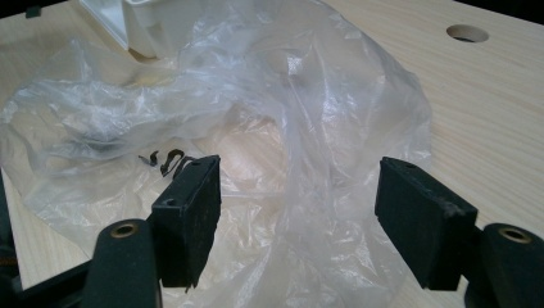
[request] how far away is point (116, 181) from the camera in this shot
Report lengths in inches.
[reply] 9.0
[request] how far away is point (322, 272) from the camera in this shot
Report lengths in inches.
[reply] 5.6
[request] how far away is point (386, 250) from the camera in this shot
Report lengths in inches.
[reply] 6.0
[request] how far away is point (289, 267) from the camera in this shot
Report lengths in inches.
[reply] 5.4
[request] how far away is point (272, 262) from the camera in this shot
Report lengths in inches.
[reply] 5.3
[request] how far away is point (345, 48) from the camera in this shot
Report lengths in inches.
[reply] 7.6
